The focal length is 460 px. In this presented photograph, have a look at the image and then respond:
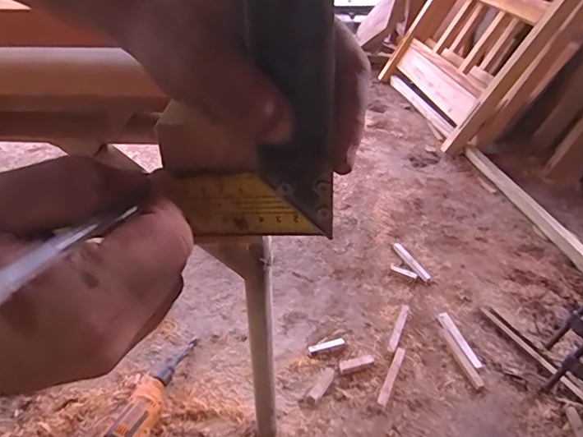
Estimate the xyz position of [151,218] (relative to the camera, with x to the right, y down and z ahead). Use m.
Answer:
(-0.054, 0.000, 0.178)

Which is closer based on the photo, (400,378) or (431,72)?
(400,378)

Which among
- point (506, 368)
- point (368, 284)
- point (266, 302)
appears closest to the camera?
point (266, 302)

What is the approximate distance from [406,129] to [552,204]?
2.718 ft

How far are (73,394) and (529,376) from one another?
1.150 meters

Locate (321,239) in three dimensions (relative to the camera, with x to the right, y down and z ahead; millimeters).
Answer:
(107, 74, 1621)

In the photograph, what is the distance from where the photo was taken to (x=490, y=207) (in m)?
1.816

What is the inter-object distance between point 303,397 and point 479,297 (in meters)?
0.643

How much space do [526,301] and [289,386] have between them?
0.769 metres

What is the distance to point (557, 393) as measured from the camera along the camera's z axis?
1143mm

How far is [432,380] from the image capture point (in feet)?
3.857

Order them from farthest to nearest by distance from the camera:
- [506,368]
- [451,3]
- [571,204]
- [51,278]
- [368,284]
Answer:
[451,3] → [571,204] → [368,284] → [506,368] → [51,278]

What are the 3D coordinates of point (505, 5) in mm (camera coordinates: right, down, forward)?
(966, -965, 2076)

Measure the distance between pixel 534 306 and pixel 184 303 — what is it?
1.045 meters

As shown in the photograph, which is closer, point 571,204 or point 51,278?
point 51,278

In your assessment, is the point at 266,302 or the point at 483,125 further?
the point at 483,125

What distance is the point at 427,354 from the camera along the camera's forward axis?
1.246 m

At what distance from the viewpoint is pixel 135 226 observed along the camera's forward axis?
17.4 cm

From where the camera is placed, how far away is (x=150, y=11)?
229 millimetres

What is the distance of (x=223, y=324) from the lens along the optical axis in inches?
52.25

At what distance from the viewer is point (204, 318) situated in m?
1.346

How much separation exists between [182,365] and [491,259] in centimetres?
105.8

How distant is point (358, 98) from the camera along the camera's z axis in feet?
0.732
